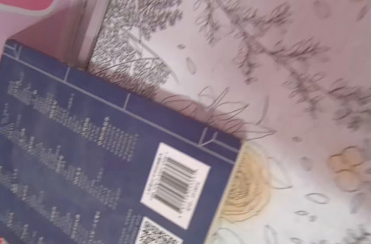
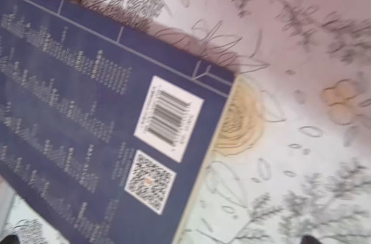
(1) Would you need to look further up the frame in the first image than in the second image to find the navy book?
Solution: no
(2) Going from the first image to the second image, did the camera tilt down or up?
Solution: down
